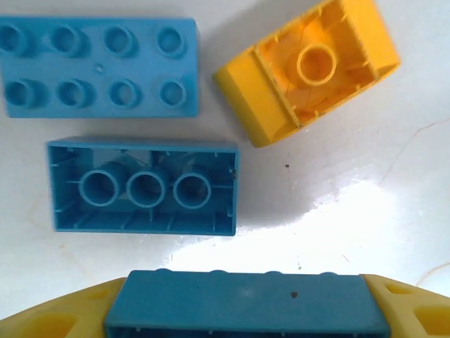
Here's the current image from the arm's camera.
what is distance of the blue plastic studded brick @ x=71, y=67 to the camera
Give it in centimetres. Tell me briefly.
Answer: The camera is separated from the blue plastic studded brick @ x=71, y=67 by 10.2cm.
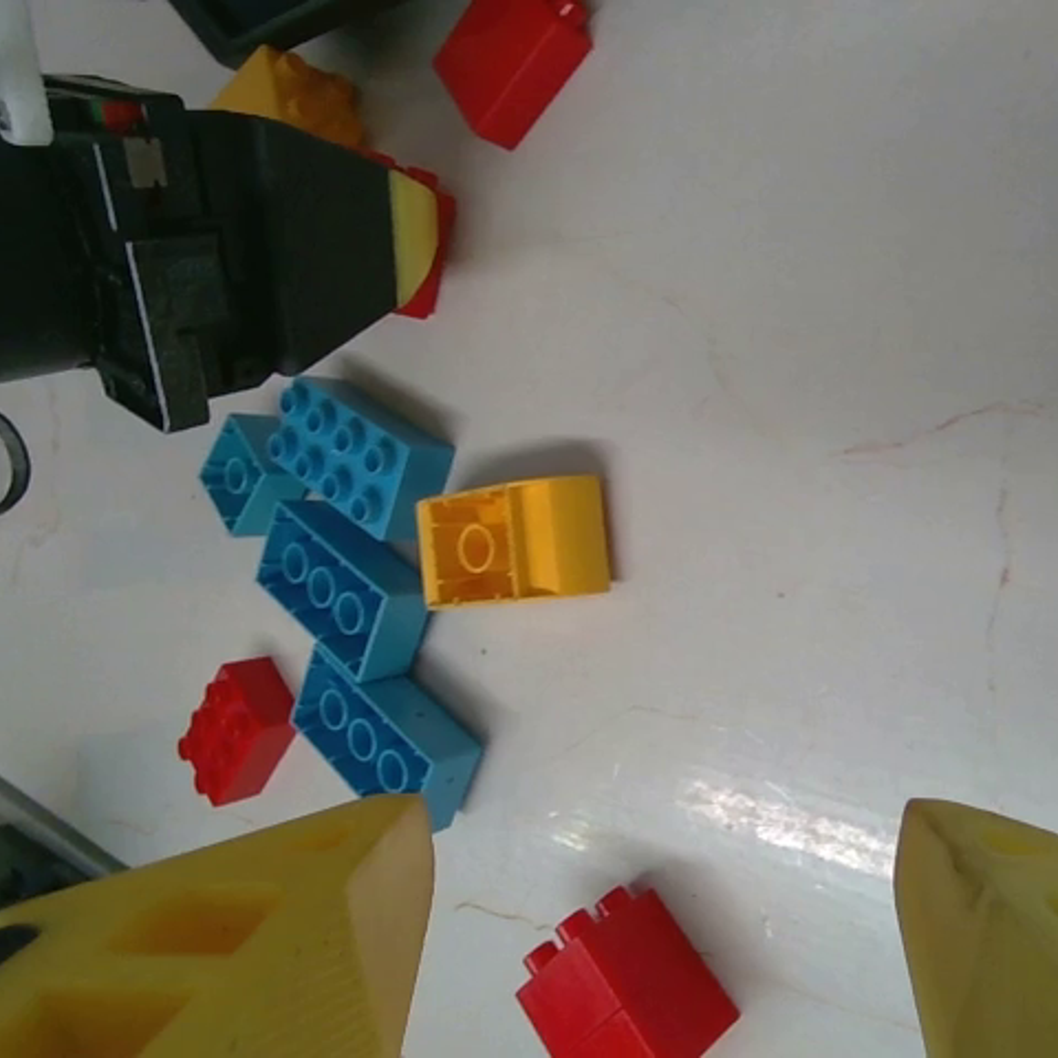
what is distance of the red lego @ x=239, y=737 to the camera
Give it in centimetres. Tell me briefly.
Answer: The camera is separated from the red lego @ x=239, y=737 by 31.1cm.
